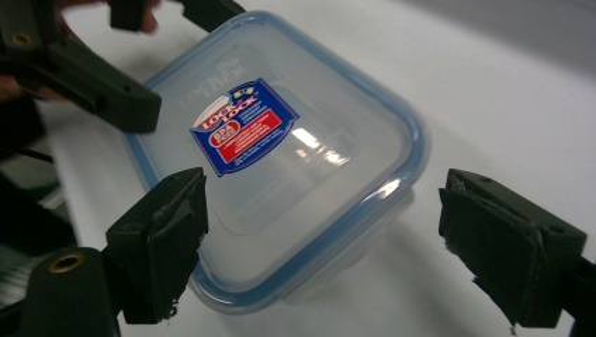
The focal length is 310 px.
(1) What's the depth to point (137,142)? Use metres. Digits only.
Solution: 0.132
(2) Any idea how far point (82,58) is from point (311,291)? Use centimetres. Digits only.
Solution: 12.9
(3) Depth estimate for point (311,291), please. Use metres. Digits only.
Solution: 0.133
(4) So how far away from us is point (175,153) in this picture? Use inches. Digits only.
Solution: 4.9
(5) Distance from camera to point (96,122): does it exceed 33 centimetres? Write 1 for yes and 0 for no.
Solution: 0
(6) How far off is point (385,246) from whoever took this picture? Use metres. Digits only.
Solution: 0.134
